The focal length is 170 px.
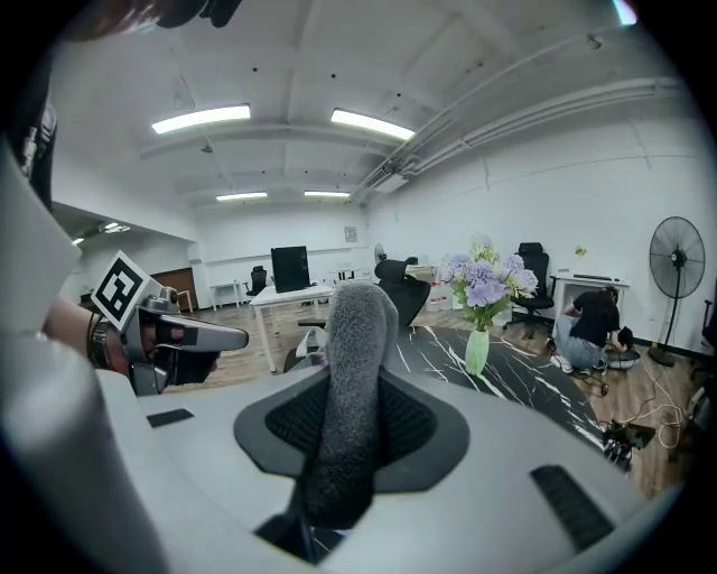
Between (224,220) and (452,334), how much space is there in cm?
597.7

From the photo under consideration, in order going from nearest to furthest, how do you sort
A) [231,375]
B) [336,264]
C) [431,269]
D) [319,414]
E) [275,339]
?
[319,414], [231,375], [275,339], [431,269], [336,264]

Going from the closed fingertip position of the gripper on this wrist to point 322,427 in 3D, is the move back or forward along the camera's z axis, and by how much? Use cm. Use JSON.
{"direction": "back", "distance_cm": 2.3}

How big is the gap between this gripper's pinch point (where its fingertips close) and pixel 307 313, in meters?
3.739

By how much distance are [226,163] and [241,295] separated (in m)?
3.584

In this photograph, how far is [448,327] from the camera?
0.666 meters

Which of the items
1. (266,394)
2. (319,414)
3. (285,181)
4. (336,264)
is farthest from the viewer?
(336,264)

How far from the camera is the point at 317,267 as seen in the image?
5.240 meters

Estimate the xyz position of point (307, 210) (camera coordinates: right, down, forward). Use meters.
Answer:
(-1.637, -2.358, 4.990)

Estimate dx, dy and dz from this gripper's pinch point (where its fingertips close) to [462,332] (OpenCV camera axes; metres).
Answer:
(0.425, 0.142, 0.505)

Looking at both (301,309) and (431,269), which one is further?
(301,309)

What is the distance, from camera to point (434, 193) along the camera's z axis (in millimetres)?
3206

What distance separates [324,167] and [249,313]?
4086 millimetres

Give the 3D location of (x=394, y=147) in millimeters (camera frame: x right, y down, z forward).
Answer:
(778, -2979, 3042)

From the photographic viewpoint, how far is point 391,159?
3.049m

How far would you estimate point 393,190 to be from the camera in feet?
13.941

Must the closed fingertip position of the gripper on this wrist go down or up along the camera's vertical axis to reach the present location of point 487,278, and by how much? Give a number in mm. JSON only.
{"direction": "up", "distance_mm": 64}

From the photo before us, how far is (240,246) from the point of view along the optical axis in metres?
4.370

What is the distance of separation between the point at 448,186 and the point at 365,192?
2658 mm

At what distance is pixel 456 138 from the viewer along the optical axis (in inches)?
84.72

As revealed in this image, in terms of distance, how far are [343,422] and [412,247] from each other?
4280 mm

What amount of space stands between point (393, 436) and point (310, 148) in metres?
4.139

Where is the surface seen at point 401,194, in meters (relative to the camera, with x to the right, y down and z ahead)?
(1.139, -2.411, 4.147)

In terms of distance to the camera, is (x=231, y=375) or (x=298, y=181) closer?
(x=231, y=375)

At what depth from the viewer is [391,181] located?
3724 mm

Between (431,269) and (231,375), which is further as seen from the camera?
(431,269)

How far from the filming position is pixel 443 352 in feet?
1.631
